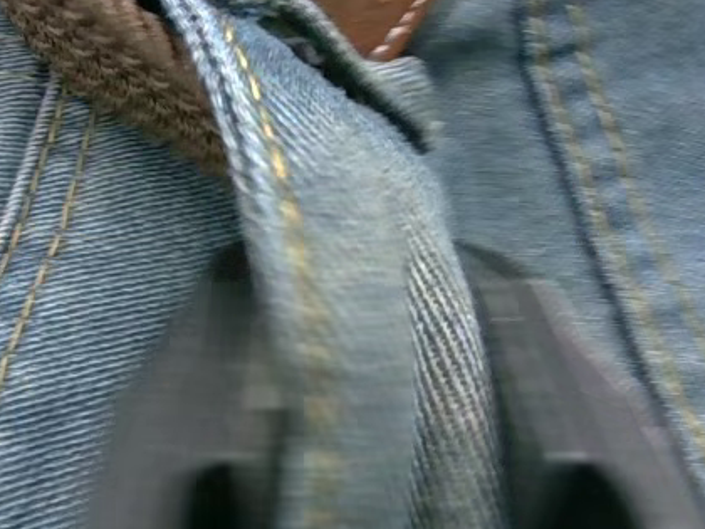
the point at x=46, y=14 camera range: 3.2 inches.
depth at the point at x=459, y=368: 2.5 inches.
viewer distance to the point at x=522, y=321: 2.8 inches.
